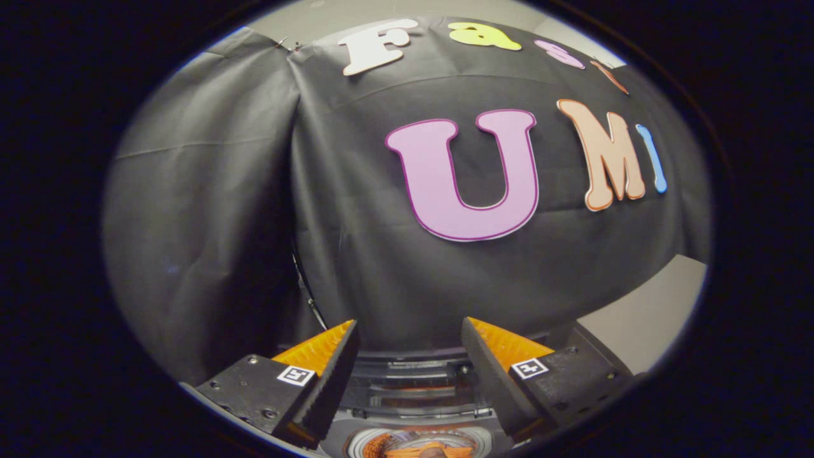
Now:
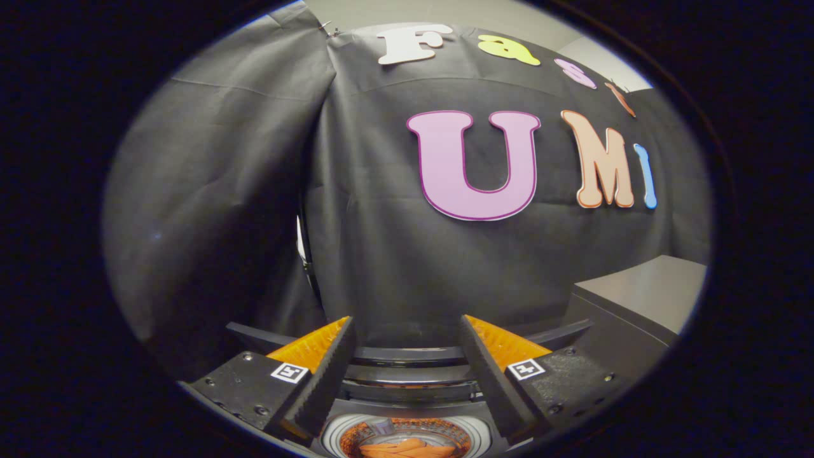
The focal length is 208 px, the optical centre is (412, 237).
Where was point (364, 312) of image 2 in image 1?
[372, 342]
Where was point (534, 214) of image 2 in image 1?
[539, 225]
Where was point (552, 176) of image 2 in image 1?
[556, 179]
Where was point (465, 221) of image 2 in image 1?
[465, 242]
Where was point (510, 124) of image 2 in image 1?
[500, 125]
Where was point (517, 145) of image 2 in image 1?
[512, 149]
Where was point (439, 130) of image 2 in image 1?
[421, 145]
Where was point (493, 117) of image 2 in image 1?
[481, 120]
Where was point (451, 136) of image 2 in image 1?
[437, 150]
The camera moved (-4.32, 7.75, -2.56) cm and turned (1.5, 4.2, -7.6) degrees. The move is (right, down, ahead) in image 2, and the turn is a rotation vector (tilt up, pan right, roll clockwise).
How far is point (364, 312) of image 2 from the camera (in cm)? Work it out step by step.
In image 1: (372, 342)
Lens distortion: too large to triangulate
Depth by eye ≈ 47.7 cm
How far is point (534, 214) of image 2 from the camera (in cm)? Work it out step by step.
In image 1: (539, 225)
Lens distortion: too large to triangulate
Depth by eye ≈ 42.2 cm
